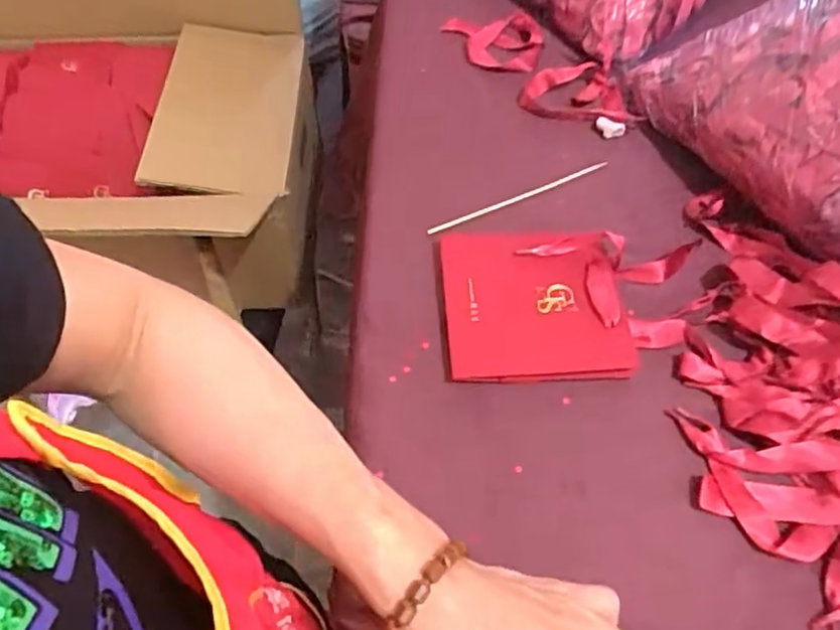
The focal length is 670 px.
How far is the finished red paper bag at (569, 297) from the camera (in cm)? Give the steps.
Edges: (438, 248), (699, 243)
Physical span ~ 20.9 cm
Apparent span = sqrt((699 - 438)**2 + (248 - 243)**2) = 261 px
Depth = focal length * physical span / apparent span = 670 * 20.9 / 261 = 53.7 cm
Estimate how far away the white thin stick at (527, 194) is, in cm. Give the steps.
Edges: (426, 234), (607, 163)
Physical span ~ 18.0 cm
Apparent span = sqrt((607 - 426)**2 + (234 - 163)**2) = 194 px
Depth = focal length * physical span / apparent span = 670 * 18.0 / 194 = 62.2 cm
